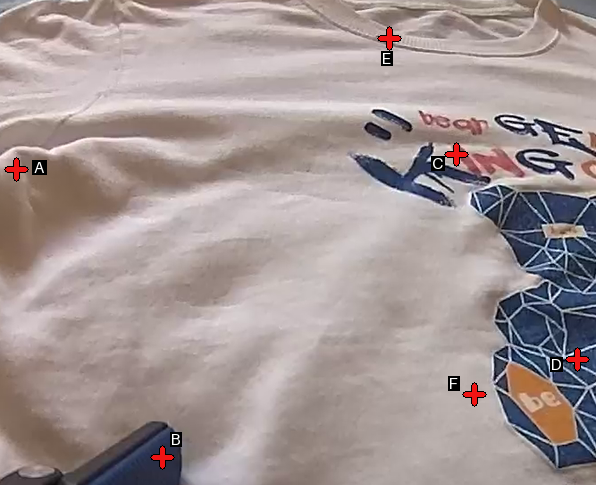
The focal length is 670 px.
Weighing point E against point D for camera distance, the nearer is point D.
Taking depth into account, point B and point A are 0.11 metres apart.
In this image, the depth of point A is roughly 0.20 metres.
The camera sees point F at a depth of 0.17 metres.
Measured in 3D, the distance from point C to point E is 0.10 metres.
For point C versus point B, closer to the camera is point B.
